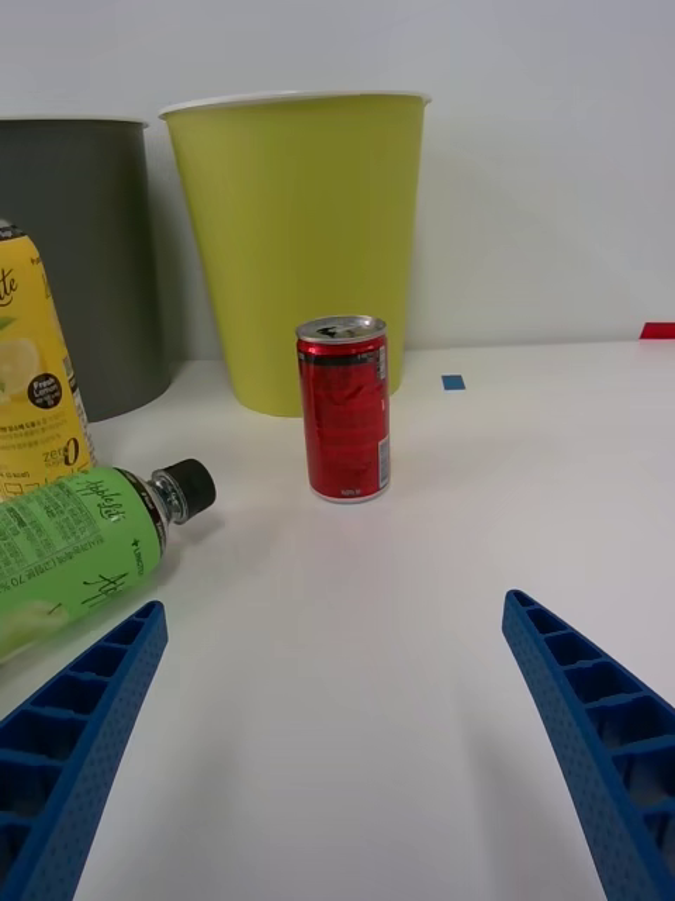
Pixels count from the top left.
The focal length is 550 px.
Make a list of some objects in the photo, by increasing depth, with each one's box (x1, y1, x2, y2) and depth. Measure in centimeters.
green bottle: [0, 460, 217, 663]; 23.5 cm
red soda can: [297, 315, 390, 503]; 30.0 cm
yellow bottle: [0, 220, 96, 500]; 32.9 cm
yellow-green bin: [160, 92, 429, 415]; 37.8 cm
dark gray bin: [0, 117, 170, 421]; 39.5 cm

